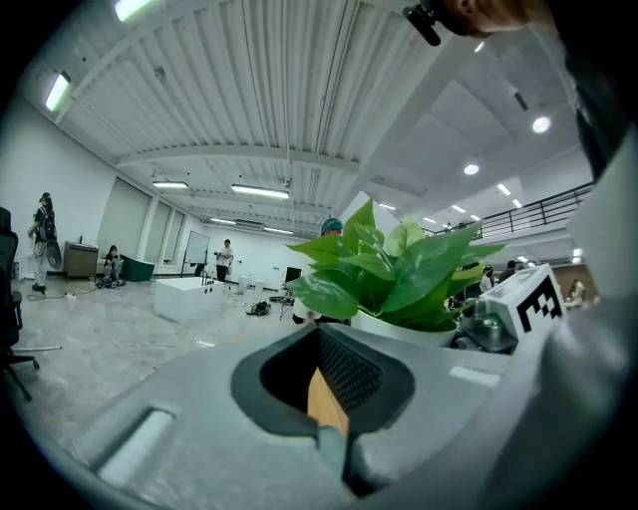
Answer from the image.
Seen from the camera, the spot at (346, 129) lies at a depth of 1.51 m.
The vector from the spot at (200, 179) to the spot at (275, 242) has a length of 3.04 m.
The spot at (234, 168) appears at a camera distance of 2.52 m.
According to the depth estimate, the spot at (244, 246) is 5.10 m from the camera.
